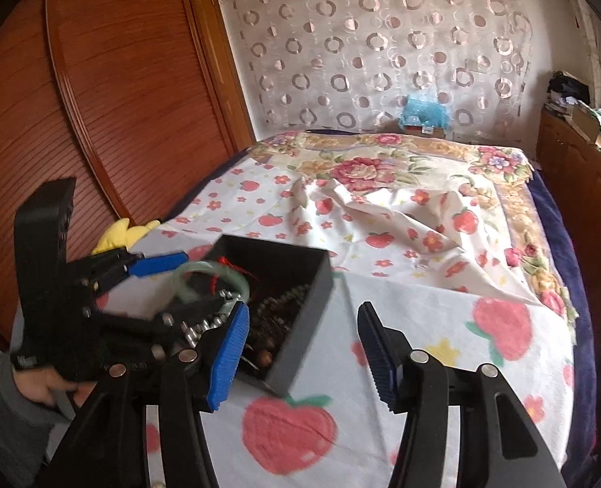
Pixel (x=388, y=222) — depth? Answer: 26.4 inches.
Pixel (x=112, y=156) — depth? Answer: 26.8 inches.
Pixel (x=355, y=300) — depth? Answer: 9.5 inches.
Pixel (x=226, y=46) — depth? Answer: 61.6 inches.
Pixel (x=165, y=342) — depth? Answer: 4.9 inches.
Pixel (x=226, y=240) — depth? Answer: 10.6 inches.
